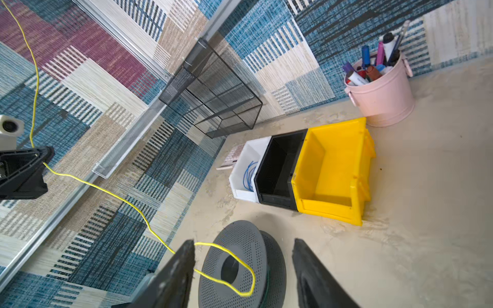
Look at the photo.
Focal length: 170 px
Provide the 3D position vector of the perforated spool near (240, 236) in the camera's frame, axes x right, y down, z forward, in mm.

-8, 182, 398

